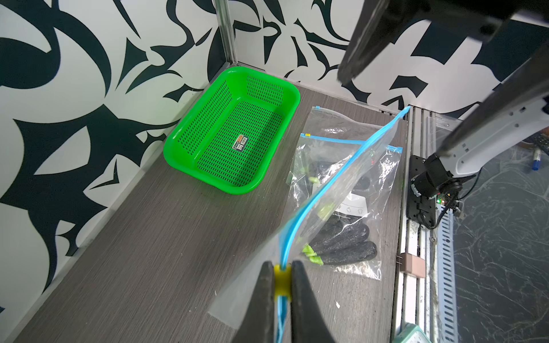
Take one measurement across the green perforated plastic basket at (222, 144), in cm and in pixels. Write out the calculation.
Actual span ≈ 25.5 cm
Opposite edges: (193, 107), (277, 146)
Apparent span = √((277 − 193)² + (146 − 107)²) = 93 px
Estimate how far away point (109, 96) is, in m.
0.425
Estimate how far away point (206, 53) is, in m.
0.668
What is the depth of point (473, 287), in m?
0.440
